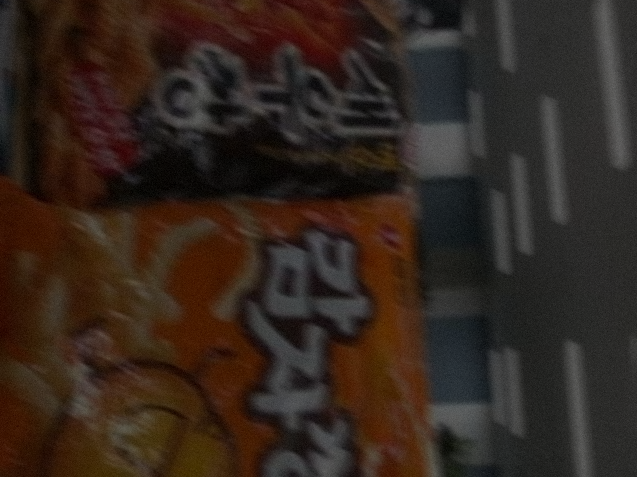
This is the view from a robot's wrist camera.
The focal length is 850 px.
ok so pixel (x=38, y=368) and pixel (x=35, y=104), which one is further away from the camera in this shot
Pixel (x=35, y=104)
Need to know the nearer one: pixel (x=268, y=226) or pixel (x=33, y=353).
Pixel (x=33, y=353)
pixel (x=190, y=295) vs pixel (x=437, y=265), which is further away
Pixel (x=437, y=265)
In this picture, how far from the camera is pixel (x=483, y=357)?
Around 6743 mm
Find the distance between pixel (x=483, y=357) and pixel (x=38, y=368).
Around 6647 mm
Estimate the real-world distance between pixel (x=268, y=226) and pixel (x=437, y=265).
Around 6536 mm
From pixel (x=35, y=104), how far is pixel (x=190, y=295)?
Around 117 mm
